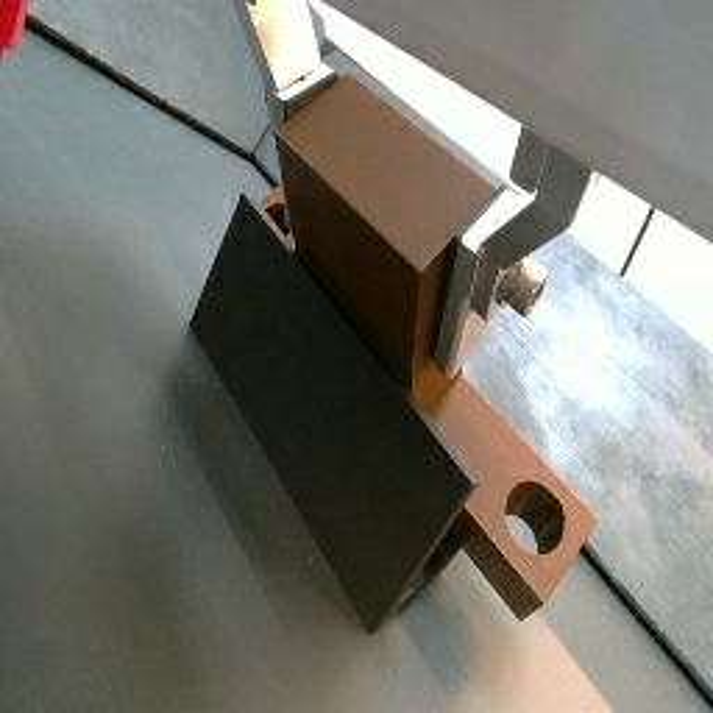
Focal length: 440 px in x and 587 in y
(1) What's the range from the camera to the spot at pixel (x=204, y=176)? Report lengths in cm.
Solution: 35.4 cm, roughly.
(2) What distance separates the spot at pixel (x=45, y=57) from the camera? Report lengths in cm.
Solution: Looks like 30.5 cm.
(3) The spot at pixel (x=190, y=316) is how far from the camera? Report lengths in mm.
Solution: Estimated at 191 mm.
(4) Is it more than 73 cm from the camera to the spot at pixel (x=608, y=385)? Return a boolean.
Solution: false
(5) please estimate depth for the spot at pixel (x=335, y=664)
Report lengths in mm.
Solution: It's roughly 117 mm from the lens.
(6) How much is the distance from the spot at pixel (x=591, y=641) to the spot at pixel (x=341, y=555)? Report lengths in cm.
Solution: 16.4 cm or so.
